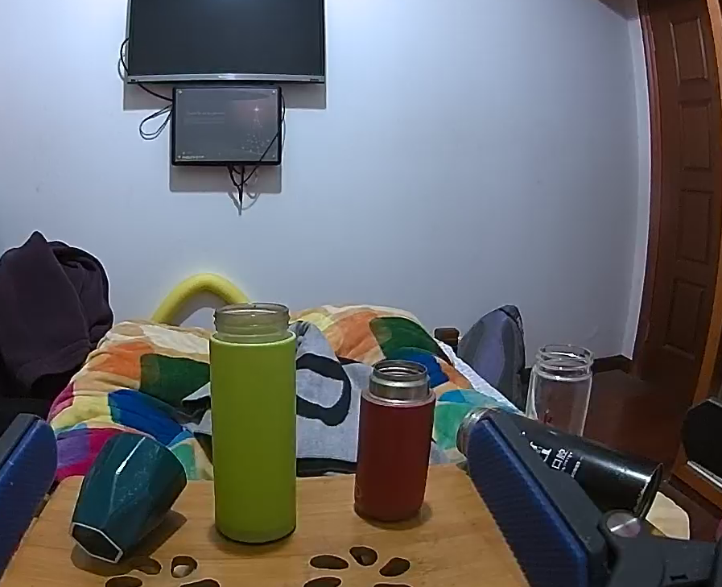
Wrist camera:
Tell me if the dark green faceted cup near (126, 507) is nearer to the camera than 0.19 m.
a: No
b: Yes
a
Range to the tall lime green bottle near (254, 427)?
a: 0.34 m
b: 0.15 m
a
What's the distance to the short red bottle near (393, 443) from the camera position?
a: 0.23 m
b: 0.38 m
b
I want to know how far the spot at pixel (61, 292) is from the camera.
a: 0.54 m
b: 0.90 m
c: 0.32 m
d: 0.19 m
b
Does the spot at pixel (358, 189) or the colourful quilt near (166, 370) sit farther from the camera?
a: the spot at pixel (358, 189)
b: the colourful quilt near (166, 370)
a
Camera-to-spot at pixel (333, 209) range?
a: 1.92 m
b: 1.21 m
a
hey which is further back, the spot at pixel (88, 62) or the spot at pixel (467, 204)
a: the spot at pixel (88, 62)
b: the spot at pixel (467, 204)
b
